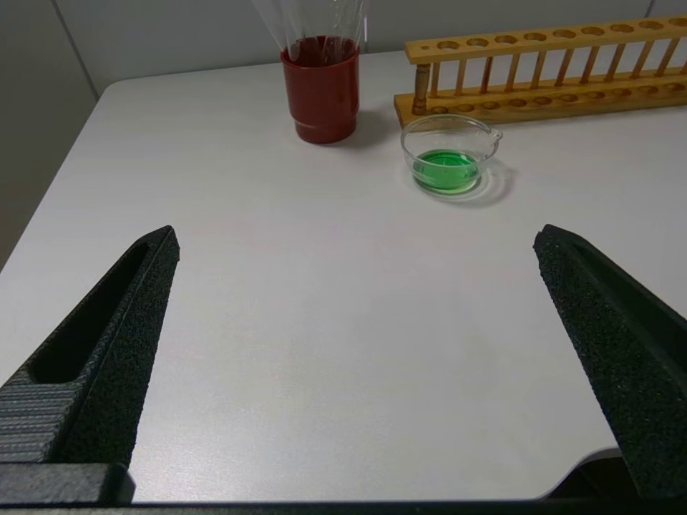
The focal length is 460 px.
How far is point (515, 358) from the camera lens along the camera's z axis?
1.028ft

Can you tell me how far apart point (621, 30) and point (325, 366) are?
1.462ft

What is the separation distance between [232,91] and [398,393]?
1.510 feet

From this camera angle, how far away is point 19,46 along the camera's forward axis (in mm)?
617

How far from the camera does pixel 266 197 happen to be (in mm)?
443

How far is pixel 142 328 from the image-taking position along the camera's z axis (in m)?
0.096

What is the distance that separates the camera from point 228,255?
392mm

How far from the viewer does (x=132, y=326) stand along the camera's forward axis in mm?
91

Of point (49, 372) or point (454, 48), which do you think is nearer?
point (49, 372)

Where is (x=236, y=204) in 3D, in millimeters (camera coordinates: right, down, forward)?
(-102, -50, 437)

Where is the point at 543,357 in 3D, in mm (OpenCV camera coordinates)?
(133, 67, 313)

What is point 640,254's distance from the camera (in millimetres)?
370

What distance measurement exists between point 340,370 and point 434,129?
0.940 ft

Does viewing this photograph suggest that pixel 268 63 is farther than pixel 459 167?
Yes

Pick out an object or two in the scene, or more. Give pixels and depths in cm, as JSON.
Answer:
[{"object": "container", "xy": [451, 154], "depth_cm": 46.3}]

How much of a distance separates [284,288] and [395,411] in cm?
13.0

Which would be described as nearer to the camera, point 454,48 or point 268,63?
point 454,48

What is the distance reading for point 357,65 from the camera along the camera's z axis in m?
0.460
